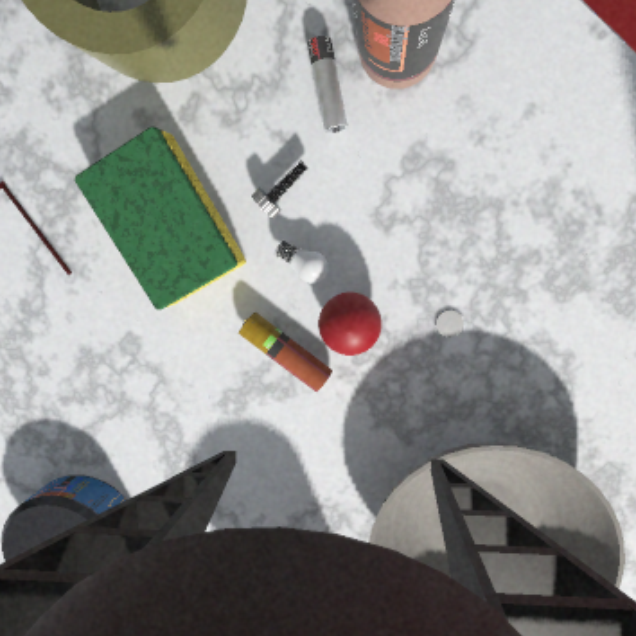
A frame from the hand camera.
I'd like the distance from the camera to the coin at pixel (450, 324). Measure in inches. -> 11.5 inches.
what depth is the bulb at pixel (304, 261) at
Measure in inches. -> 11.1 inches.
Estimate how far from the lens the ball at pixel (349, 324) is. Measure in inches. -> 10.3 inches.
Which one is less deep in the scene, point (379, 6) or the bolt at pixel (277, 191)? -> Point (379, 6).
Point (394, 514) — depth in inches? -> 12.0 inches.
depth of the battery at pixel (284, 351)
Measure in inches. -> 11.6 inches.
